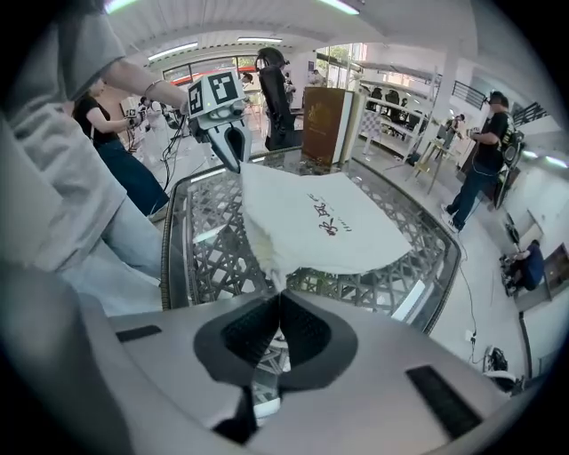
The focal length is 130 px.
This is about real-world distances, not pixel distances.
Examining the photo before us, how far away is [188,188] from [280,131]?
0.90 m

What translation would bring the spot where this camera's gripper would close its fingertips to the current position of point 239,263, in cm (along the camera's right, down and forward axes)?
(-6.7, 1.3, 11.3)

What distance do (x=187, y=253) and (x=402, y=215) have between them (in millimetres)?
504

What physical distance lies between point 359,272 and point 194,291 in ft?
0.90

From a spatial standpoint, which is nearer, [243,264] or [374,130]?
[243,264]

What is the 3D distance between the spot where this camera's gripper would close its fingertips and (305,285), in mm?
104

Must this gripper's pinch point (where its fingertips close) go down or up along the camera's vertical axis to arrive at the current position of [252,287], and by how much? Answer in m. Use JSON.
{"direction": "down", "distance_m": 0.045}

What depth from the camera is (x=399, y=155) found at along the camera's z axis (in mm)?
2188

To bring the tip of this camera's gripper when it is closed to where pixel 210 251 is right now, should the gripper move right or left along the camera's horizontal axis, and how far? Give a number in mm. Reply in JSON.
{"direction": "left", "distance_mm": 129}

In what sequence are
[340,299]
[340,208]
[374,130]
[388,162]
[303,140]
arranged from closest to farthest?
[340,299] < [340,208] < [303,140] < [374,130] < [388,162]

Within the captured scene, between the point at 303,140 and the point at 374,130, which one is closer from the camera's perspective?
the point at 303,140

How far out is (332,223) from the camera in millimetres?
239

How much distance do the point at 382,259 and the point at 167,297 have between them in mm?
375

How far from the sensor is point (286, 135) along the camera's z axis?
0.94 m

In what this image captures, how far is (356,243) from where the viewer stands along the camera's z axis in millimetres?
217

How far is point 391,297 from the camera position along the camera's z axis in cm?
16.9

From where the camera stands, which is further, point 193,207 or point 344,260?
point 193,207

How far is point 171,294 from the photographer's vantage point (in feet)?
0.55

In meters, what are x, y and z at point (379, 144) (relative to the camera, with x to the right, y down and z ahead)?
(2.330, -1.949, 2.520)

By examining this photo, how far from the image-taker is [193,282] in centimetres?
19.4

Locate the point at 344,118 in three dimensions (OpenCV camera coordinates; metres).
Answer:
(0.167, -0.287, 0.285)

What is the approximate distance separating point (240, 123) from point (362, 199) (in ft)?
1.07

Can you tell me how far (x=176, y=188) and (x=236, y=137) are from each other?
0.826ft

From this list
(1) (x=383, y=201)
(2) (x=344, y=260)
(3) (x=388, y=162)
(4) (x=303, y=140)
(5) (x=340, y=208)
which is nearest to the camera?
(2) (x=344, y=260)

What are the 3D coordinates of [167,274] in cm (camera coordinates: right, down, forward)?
(-20.2, 8.6, 18.4)

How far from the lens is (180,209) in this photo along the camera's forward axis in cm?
29.1

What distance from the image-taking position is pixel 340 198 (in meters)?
0.29
